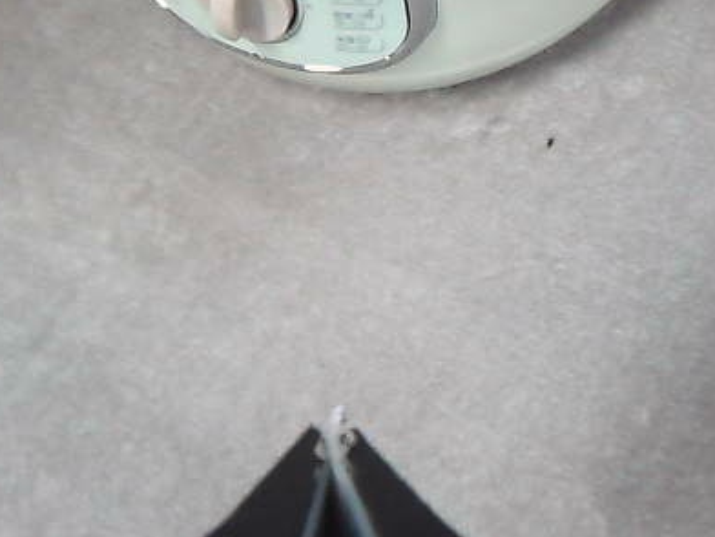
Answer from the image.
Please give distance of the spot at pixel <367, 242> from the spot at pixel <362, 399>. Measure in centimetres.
around 6.6 centimetres
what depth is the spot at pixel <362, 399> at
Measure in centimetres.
around 31.8 centimetres
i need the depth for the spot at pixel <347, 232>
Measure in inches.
around 13.5 inches
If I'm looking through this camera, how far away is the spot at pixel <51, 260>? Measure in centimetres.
around 35.2 centimetres
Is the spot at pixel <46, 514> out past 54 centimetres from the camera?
no
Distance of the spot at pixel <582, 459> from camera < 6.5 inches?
no
